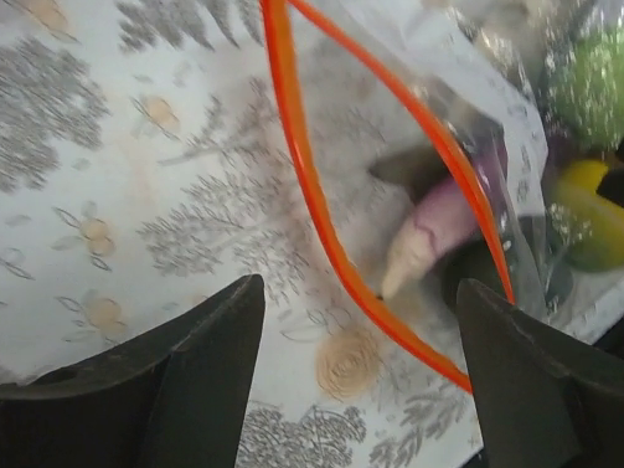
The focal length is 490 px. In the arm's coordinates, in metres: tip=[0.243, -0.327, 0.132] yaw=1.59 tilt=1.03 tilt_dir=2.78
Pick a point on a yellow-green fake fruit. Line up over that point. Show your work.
Yellow-green fake fruit: pixel (603, 235)
Spot straight below the gripper: (246, 273)
Gap right in the picture ≈ 0.193 m
Gap up in the picture ≈ 0.020 m
Picture right, in the arm's axes = (cos(yaw), sin(yaw)) = (cos(1.59), sin(1.59)) = (-0.019, 1.000)
Picture up, in the arm's axes = (-sin(yaw), cos(yaw)) = (-1.000, -0.019)
Move = gap right × picture right + gap up × picture up = 0.193 × (-0.019, 1.000) + 0.020 × (-1.000, -0.019) = (-0.024, 0.193) m
Goal = tip + move = (0.243, -0.327) + (-0.024, 0.193) = (0.219, -0.134) m
Distance to move = √((-0.024)² + 0.193²) = 0.194 m
Lined up before moving (within 0.02 m)? 0.194 ≥ 0.02, so no
